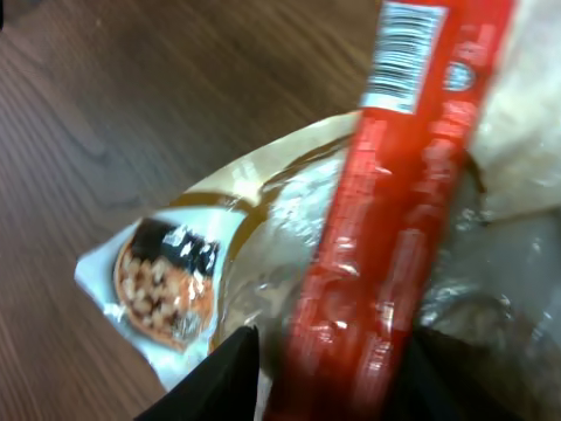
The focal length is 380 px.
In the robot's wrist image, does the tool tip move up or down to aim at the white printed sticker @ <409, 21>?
up
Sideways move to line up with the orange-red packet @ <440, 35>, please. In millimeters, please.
27 millimeters right
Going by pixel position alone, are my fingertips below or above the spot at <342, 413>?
above
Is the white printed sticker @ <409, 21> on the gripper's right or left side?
right
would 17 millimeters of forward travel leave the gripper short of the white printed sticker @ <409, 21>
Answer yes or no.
yes
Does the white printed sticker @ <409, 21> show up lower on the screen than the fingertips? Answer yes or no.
no
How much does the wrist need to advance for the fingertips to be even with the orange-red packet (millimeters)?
34 millimeters
